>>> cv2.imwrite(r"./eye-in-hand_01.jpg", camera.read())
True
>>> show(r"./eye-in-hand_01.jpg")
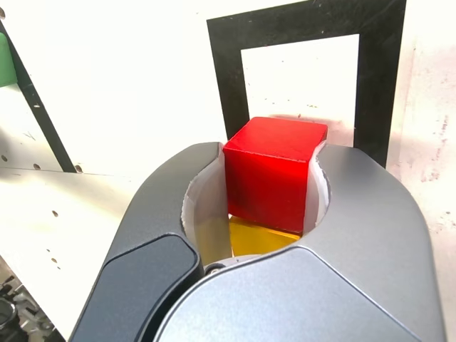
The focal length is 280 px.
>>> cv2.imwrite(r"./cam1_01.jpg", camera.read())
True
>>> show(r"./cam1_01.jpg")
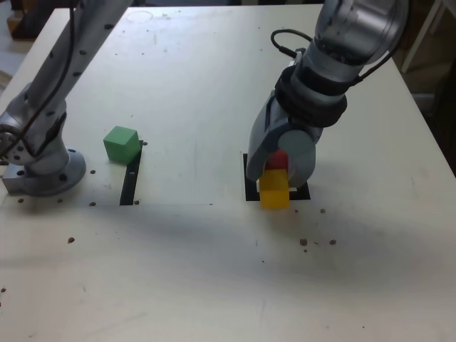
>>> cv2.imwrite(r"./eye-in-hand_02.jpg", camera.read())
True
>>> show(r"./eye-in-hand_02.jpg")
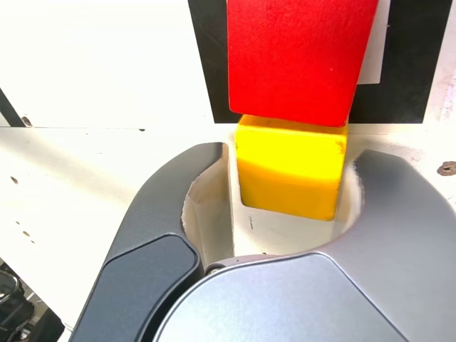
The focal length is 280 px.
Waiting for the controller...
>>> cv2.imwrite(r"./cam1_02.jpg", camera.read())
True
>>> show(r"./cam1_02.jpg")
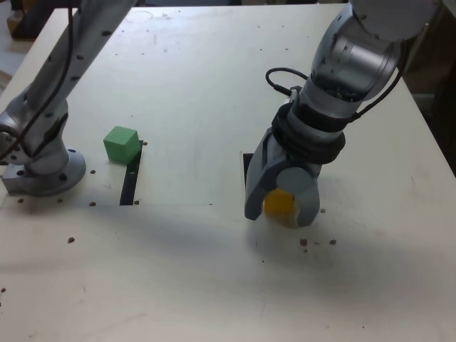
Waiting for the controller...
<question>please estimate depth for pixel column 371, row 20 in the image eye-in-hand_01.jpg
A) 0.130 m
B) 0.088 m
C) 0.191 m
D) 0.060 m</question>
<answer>A</answer>
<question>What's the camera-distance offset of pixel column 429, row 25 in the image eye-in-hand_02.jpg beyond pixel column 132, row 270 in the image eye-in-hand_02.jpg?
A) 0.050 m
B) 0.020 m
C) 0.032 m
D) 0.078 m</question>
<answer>C</answer>
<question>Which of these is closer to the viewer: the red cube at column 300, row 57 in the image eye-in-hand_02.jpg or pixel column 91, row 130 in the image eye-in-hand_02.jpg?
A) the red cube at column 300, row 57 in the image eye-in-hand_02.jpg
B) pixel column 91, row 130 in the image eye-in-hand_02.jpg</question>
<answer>A</answer>
